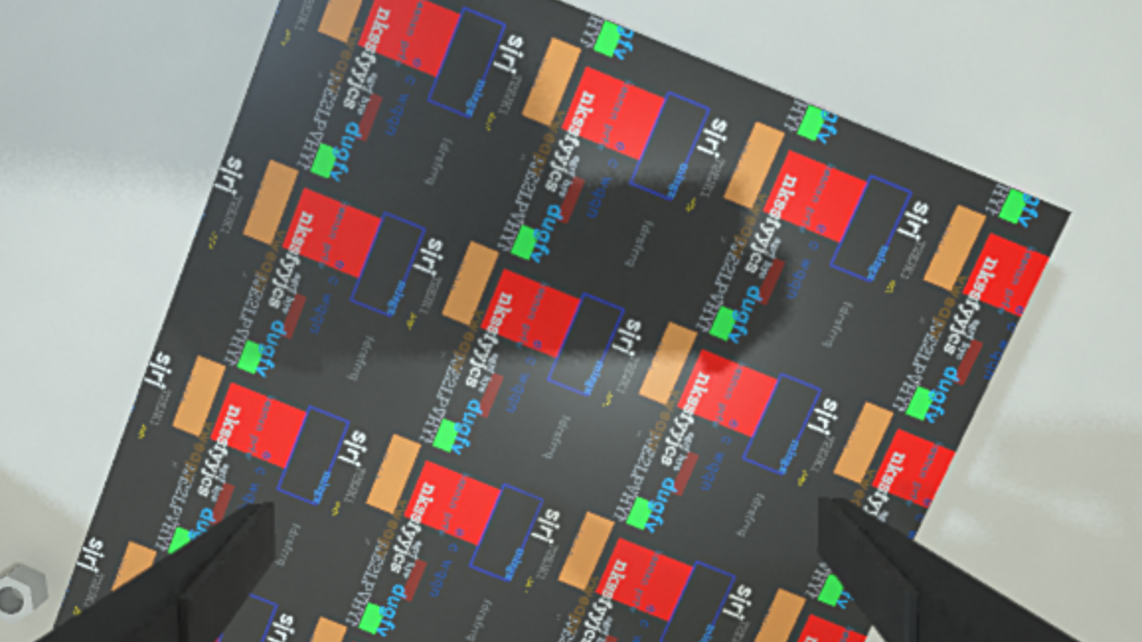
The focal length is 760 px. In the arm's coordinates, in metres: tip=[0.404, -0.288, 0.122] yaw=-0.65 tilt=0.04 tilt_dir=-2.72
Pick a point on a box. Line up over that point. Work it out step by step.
Box: at (548, 356)
Spot straight below the gripper: (548, 395)
Gap right in the picture ≈ 0.000 m
Gap up in the picture ≈ 0.012 m
Picture right, in the arm's axes = (cos(yaw), sin(yaw)) = (cos(-0.65), sin(-0.65)) = (0.796, -0.605)
Picture up, in the arm's axes = (-sin(yaw), cos(yaw)) = (0.605, 0.796)
Move = gap right × picture right + gap up × picture up = 0.000 × (0.796, -0.605) + 0.012 × (0.605, 0.796) = (0.007, 0.010) m
New position = tip + move = (0.404, -0.288) + (0.007, 0.010) = (0.411, -0.278) m
Length of the move = √(0.007² + 0.010²) = 0.012 m
Lined up before the move (within 0.02 m)? 0.012 < 0.02, so yes
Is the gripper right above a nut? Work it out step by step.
Nut: at (6, 597)
Spot straight below the gripper: (548, 395)
Gap right in the picture ≈ -0.239 m
Gap up in the picture ≈ -0.117 m
Picture right, in the arm's axes = (cos(yaw), sin(yaw)) = (cos(-0.65), sin(-0.65)) = (0.796, -0.605)
Picture up, in the arm's axes = (-sin(yaw), cos(yaw)) = (0.605, 0.796)
Move = gap right × picture right + gap up × picture up = -0.239 × (0.796, -0.605) + (-0.117) × (0.605, 0.796) = (-0.261, 0.051) m
New position = tip + move = (0.404, -0.288) + (-0.261, 0.051) = (0.143, -0.237) m
Length of the move = √((-0.261)² + 0.051²) = 0.266 m
Lined up (within 0.02 m)? 0.266 ≥ 0.02, so no
